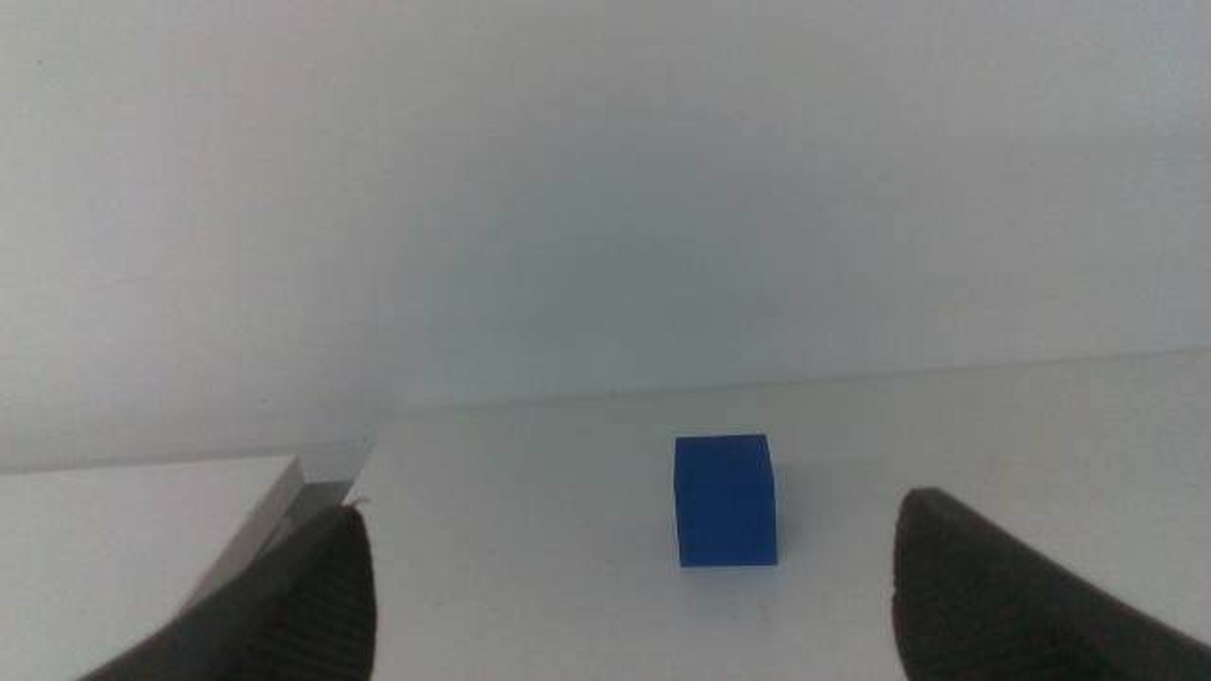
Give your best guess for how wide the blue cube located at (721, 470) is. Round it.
approx. 5 centimetres
